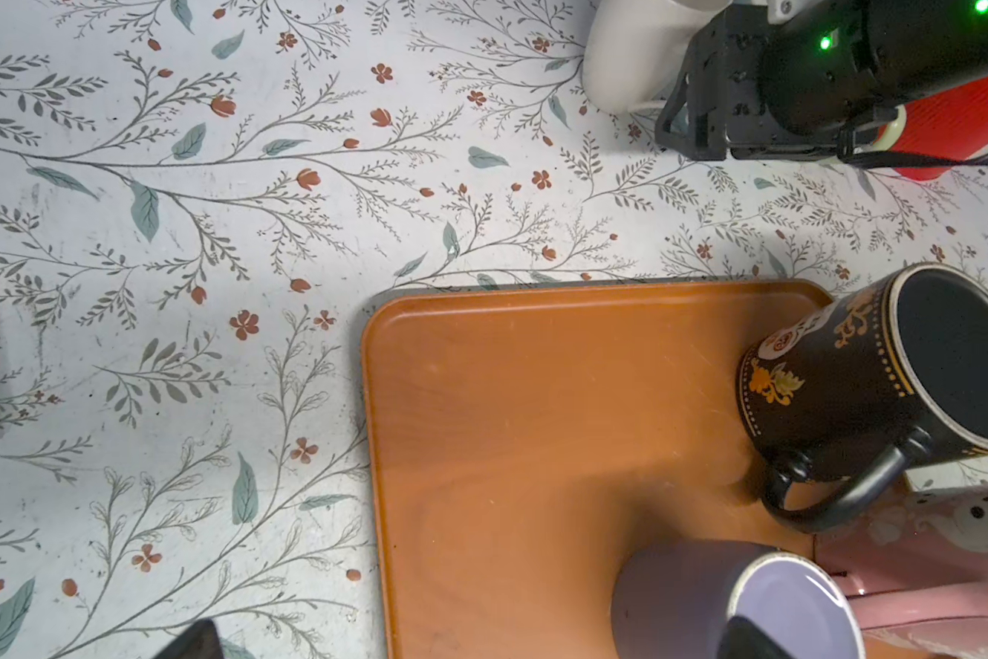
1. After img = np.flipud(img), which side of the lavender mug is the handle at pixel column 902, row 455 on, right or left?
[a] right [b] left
[a] right
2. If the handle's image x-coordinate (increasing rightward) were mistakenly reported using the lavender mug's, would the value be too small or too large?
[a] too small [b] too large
[a] too small
